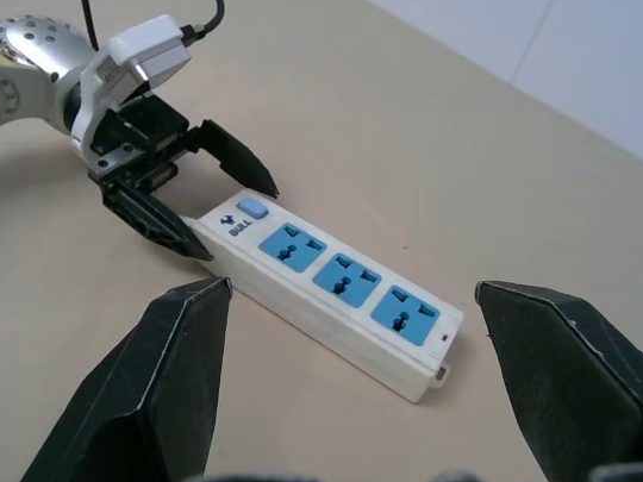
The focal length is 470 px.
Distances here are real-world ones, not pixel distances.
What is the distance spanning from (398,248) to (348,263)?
0.275ft

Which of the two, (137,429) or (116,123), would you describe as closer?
(137,429)

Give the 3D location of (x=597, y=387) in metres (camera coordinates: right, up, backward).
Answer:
(0.038, -0.020, -0.065)

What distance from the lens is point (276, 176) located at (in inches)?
15.88

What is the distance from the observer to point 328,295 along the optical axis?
0.278 metres

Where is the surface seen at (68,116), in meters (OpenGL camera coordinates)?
(-0.166, 0.082, -0.305)

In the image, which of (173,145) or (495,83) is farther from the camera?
(495,83)

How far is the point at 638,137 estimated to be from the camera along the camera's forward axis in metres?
0.602

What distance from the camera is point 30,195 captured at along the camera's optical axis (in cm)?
33.2

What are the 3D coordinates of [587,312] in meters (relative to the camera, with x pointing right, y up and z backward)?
(0.042, -0.011, -0.074)

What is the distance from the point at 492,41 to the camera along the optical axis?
704 mm

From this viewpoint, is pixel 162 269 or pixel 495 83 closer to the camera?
pixel 162 269

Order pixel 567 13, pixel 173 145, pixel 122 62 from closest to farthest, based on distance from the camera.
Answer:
pixel 122 62 → pixel 173 145 → pixel 567 13

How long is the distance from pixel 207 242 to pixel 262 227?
0.036m

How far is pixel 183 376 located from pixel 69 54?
0.305 metres

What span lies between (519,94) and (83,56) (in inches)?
24.31

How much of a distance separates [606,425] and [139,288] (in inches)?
10.94

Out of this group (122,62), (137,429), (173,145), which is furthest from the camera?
(173,145)

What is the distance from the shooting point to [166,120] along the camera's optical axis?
31.1 centimetres

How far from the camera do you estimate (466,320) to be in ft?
1.094

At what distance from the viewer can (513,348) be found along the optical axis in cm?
8.9

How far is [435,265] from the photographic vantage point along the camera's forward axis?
369 millimetres

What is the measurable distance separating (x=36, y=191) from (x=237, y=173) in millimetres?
146
